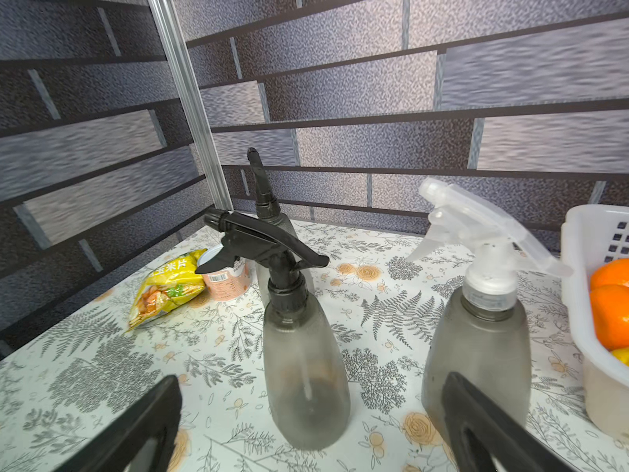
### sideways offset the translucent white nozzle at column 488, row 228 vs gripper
11.0 cm to the right.

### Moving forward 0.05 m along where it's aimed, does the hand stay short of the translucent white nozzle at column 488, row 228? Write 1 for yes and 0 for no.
1

